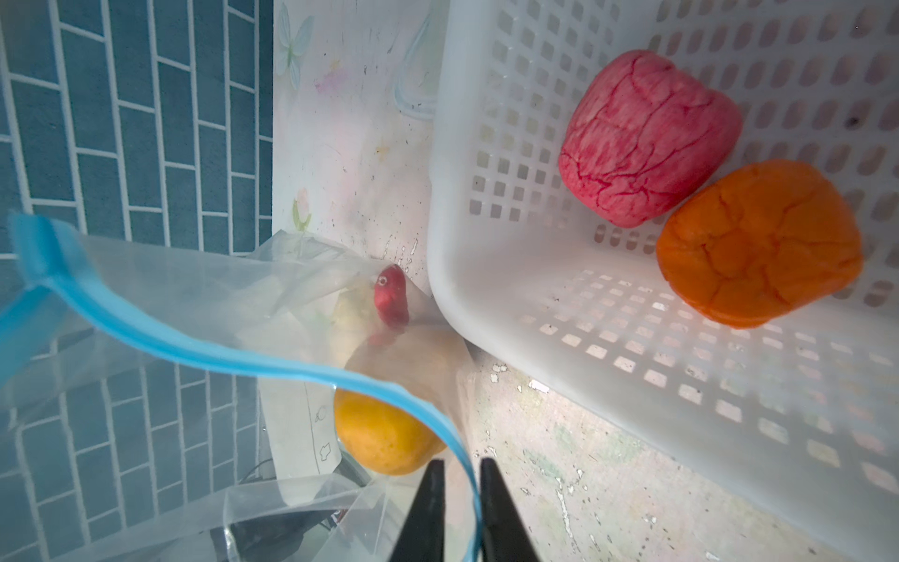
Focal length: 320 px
required jaw opening for the pink bumpy ball:
6cm
the pink bumpy ball depth from viewpoint:
13cm
